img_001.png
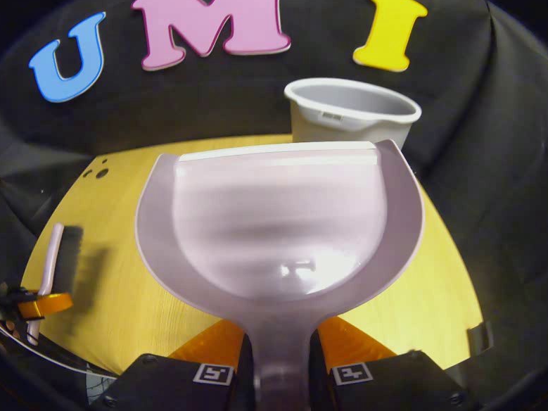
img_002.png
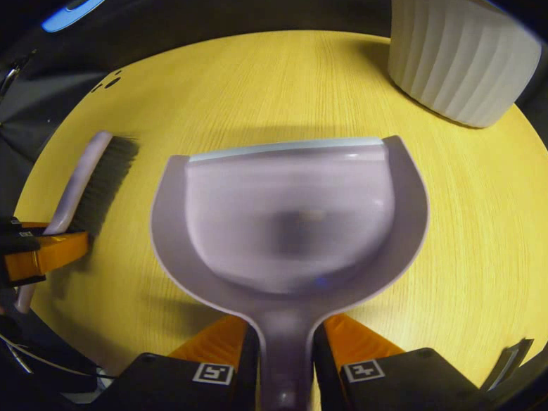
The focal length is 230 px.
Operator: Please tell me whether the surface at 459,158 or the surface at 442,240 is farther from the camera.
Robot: the surface at 459,158
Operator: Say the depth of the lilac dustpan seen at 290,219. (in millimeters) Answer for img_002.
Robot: 162mm
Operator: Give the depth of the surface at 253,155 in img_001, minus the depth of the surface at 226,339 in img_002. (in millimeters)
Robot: 85mm
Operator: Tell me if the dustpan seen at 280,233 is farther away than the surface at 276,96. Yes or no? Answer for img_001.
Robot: no
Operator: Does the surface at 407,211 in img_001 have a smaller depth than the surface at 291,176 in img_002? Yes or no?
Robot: yes
